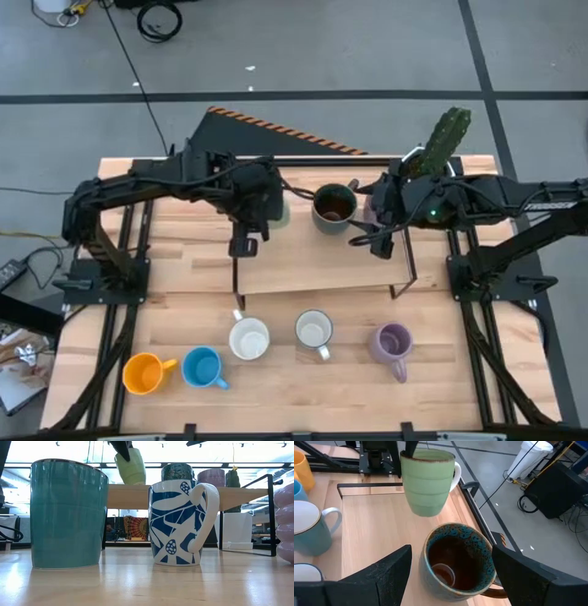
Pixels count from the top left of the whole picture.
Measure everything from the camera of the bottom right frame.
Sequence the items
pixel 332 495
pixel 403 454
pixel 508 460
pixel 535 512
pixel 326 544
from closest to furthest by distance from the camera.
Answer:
pixel 403 454 < pixel 326 544 < pixel 332 495 < pixel 535 512 < pixel 508 460

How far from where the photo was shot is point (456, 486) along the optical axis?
70.8 centimetres

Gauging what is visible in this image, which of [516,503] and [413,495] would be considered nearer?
[413,495]

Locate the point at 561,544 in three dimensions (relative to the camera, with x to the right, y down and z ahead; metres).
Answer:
(1.586, 0.262, 1.937)

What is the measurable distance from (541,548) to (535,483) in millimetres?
943

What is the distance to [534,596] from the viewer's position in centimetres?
6.7

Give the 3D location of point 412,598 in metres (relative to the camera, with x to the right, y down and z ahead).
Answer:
(-0.047, 0.125, 0.252)

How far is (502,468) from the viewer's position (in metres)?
2.797

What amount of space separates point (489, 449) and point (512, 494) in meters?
1.377

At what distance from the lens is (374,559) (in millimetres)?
273

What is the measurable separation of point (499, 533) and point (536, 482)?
1.044m

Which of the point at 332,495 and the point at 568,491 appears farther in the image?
the point at 568,491

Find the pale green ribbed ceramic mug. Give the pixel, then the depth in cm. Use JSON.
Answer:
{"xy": [427, 482], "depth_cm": 22.6}

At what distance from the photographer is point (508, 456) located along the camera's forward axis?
10.476 ft

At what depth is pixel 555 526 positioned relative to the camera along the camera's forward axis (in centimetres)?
213.7

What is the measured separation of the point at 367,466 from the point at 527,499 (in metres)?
2.336

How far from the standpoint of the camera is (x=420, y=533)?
331mm

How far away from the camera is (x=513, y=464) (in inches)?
100.47
